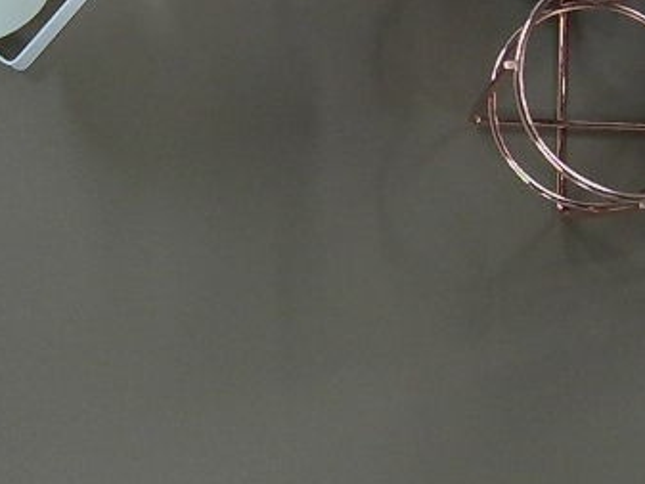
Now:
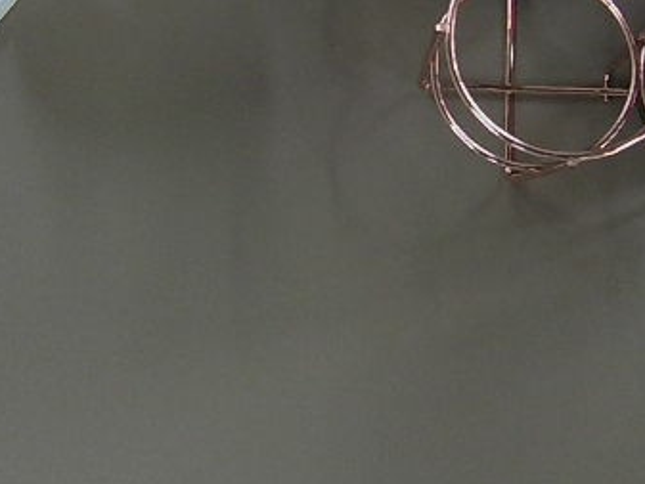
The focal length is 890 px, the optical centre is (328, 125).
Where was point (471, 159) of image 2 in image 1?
[523, 194]
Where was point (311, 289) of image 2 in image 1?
[358, 326]
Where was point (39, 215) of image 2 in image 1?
[82, 246]
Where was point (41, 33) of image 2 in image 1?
[86, 61]
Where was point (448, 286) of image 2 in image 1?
[499, 324]
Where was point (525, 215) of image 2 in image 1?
[577, 252]
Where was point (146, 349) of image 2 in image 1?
[190, 385]
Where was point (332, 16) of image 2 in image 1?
[380, 47]
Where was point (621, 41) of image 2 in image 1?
out of view
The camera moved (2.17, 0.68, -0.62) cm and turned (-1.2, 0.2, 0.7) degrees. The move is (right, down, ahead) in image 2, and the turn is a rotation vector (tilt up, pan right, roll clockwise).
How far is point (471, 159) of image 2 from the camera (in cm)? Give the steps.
Match in image 1: (523, 194)
Lens distortion: small
Corrected for the turn = (523, 194) rotated by (1.2, -0.2, -0.7) degrees = (520, 173)
Shift in x = 520 - 471 = 49 px
Pixels from centre = 520 - 328 = 192 px
Depth = (focal length × move right - pixels from centre × move ahead) / shift = (890 × 2.17 - 192 × (-0.62)) / 49 = (1931.3 - (-119.04)) / 49 = 2050.34 / 49 = 41.8 cm
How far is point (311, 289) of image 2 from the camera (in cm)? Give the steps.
Match in image 1: (358, 326)
Lens distortion: small
Corrected for the turn = (358, 326) rotated by (1.2, -0.2, -0.7) degrees = (357, 306)
Shift in x = 357 - 311 = 46 px
Pixels from centre = 357 - 328 = 29 px
Depth = (focal length × move right - pixels from centre × move ahead) / shift = (890 × 2.17 - 29 × (-0.62)) / 46 = (1931.3 - (-17.98)) / 46 = 1949.28 / 46 = 42.4 cm
